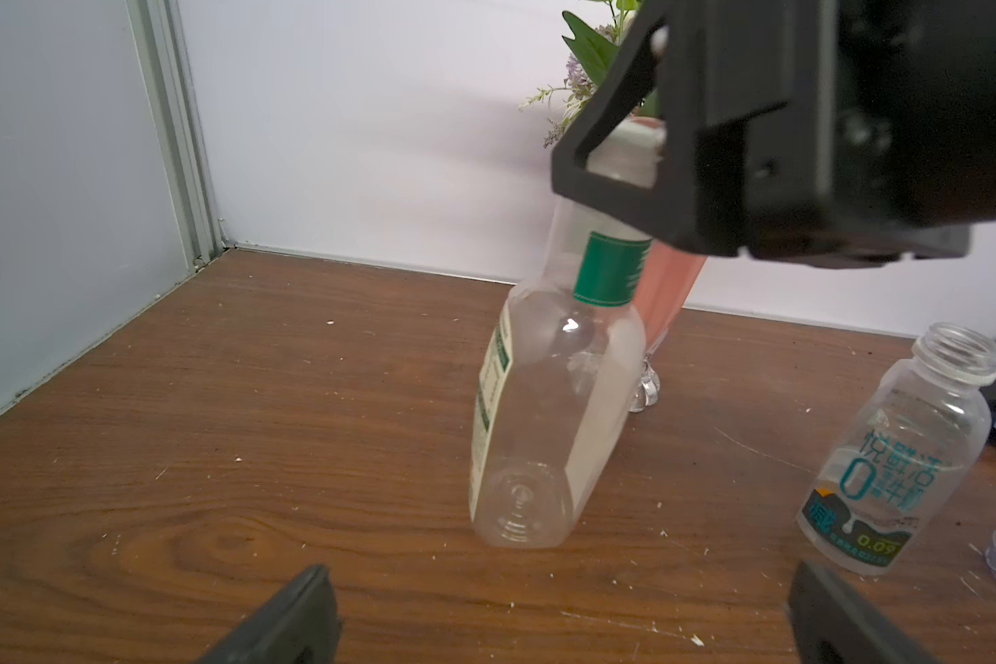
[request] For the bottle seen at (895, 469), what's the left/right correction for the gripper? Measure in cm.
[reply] right 20.8cm
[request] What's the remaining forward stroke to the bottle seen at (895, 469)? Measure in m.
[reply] 0.147m
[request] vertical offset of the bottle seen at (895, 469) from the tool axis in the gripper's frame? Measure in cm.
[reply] down 11.5cm
